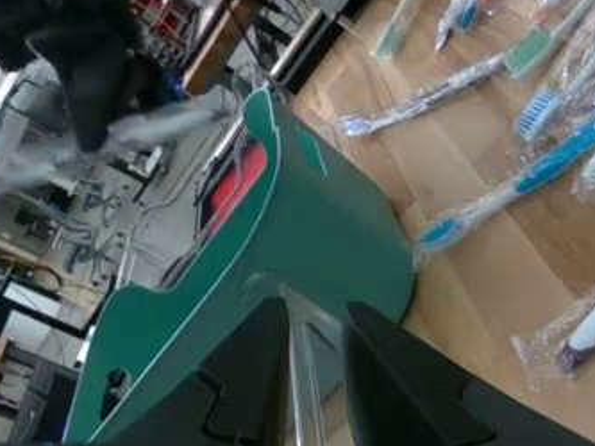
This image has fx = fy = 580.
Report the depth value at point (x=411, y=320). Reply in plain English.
Relative to the camera, point (x=411, y=320) sits at a depth of 34.5 centimeters.

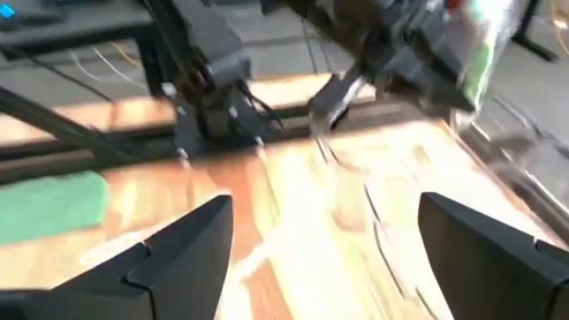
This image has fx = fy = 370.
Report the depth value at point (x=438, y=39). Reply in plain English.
Relative to the camera, point (x=438, y=39) sits at a depth of 27.2 centimeters.

